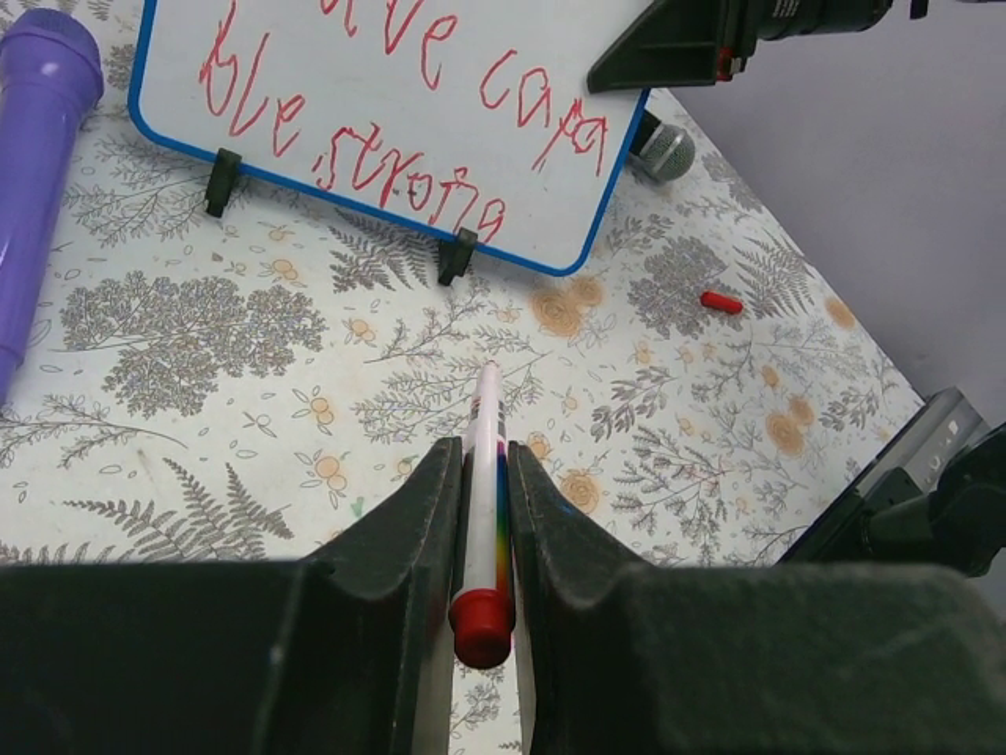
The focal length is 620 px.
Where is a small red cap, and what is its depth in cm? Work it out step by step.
Location: (480, 614)
Edge pixels: (481, 590), (481, 669)
Apparent size = 669 − 590 = 79 px
True size ≈ 1.1 cm
Distance = focal length × true size ÷ apparent size = 620 × 1.1 ÷ 79 = 8.6 cm
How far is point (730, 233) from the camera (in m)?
0.621
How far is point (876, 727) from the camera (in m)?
0.029
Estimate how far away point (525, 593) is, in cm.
7.6
